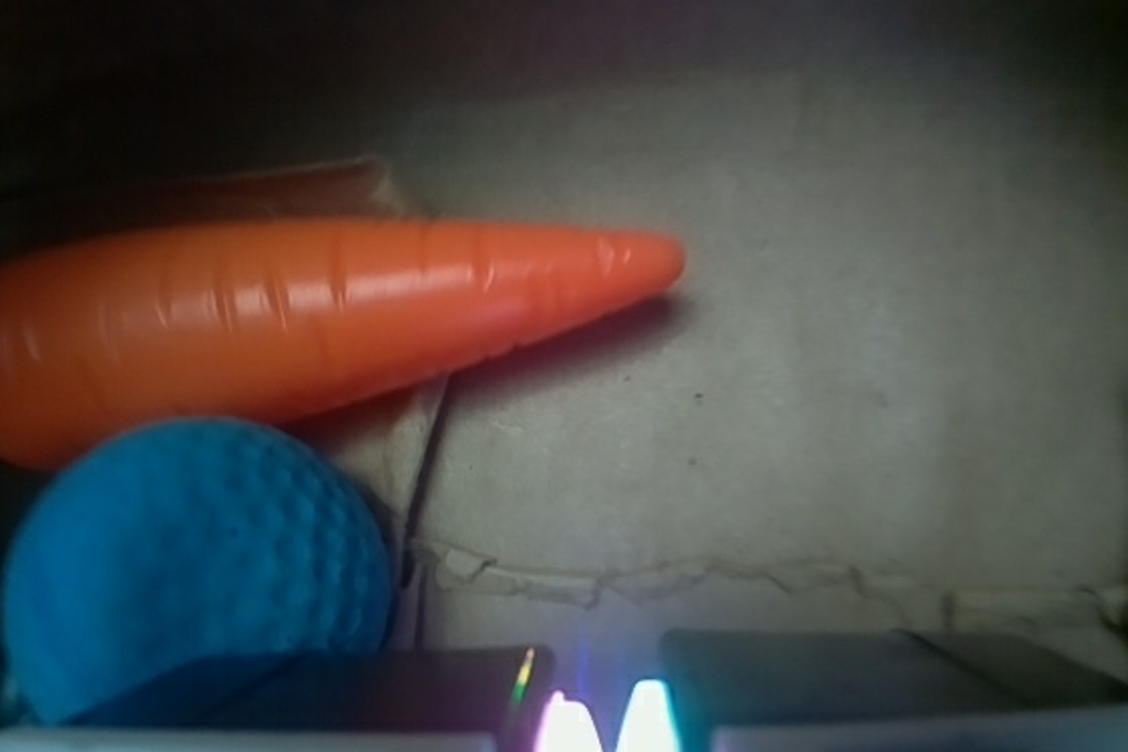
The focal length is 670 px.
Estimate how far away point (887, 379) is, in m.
0.089
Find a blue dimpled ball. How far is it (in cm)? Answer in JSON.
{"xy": [179, 561], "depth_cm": 6.2}
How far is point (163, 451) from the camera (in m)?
0.066
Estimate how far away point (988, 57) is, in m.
0.086
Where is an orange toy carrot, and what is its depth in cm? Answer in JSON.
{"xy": [310, 326], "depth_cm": 7.4}
